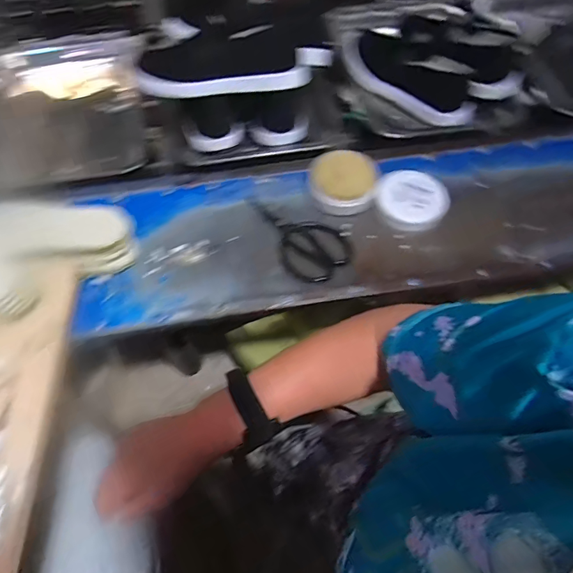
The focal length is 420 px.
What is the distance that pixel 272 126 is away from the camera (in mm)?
670

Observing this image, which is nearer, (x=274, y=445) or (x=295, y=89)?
(x=274, y=445)

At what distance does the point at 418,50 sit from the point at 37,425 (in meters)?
0.861

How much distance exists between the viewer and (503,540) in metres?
0.195

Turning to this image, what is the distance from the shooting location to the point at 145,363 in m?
1.088

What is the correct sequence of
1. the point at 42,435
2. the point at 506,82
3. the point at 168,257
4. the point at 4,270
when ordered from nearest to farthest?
the point at 42,435 → the point at 4,270 → the point at 168,257 → the point at 506,82

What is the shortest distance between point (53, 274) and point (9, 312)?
0.271 feet

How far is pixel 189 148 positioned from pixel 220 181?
2.75 inches

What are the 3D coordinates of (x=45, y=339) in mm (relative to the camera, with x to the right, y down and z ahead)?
(-305, 67, 510)

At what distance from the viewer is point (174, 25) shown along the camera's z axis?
0.687 metres

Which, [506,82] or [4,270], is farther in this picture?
[506,82]

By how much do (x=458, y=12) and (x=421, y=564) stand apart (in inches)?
36.53

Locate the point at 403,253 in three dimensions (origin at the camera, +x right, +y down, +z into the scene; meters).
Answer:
(0.178, -0.050, 0.656)

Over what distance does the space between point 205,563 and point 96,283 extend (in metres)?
0.655

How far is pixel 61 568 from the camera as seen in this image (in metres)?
0.749

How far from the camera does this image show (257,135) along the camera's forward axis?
66.1cm

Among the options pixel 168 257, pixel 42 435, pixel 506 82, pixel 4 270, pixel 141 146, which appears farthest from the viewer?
pixel 506 82

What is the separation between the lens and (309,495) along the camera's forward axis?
1.603ft

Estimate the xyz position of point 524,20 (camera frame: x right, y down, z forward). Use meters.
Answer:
(0.514, -0.578, 0.954)

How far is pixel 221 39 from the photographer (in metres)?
0.642

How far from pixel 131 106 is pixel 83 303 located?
378mm

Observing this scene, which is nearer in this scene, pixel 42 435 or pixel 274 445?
pixel 42 435

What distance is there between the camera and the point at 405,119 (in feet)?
2.448
